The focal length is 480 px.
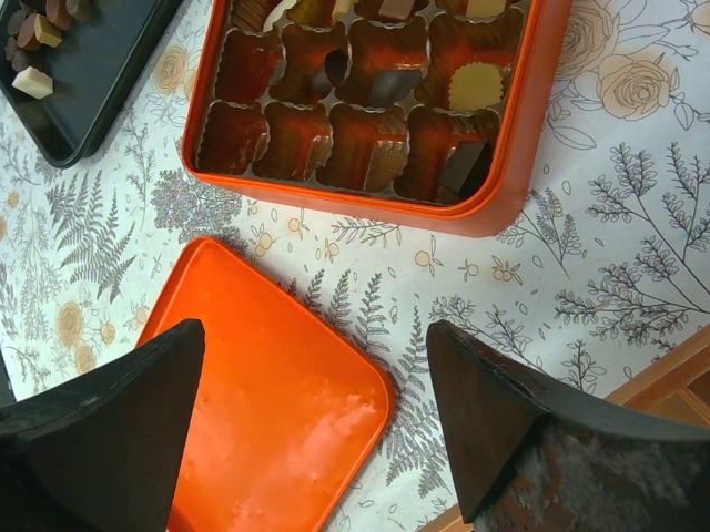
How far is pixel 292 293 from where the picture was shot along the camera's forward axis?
30.0 cm

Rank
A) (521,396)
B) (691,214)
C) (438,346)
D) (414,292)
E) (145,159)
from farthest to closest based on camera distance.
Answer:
1. (145,159)
2. (414,292)
3. (691,214)
4. (438,346)
5. (521,396)

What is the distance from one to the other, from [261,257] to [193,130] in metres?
0.090

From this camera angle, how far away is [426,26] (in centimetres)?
22.2

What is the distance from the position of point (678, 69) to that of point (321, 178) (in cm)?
16.4

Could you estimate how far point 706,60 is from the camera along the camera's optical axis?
0.214 m

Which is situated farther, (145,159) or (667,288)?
(145,159)

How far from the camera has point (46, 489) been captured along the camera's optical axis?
2.39 inches

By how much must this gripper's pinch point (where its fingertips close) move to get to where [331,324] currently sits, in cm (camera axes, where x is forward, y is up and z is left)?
(13.7, -1.5, 0.2)

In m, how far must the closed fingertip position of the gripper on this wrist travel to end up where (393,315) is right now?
0.124

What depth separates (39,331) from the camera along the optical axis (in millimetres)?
431

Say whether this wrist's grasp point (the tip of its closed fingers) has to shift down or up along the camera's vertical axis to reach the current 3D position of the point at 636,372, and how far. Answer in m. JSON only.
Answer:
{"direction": "down", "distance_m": 0.026}

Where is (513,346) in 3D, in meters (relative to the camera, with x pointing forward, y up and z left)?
(0.238, -0.039, -0.076)

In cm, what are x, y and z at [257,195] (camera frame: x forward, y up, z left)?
(28.9, 4.3, 5.9)

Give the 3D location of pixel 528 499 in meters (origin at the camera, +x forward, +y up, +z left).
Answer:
(0.081, -0.039, -0.029)

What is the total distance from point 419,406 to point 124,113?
13.45 inches

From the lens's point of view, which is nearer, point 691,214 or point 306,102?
point 691,214

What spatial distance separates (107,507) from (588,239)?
0.712 ft

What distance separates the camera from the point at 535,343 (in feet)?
0.766

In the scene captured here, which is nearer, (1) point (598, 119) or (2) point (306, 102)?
(1) point (598, 119)

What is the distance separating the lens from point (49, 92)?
0.457m

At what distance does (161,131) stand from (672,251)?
346mm

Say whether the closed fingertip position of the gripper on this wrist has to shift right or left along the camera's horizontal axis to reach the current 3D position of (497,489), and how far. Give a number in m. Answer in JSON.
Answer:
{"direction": "right", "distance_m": 0.040}

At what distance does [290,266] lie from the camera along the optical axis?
30.2 cm

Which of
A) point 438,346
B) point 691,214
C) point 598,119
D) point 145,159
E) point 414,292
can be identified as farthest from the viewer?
point 145,159

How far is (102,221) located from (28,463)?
0.390m

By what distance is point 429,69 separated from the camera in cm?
23.1
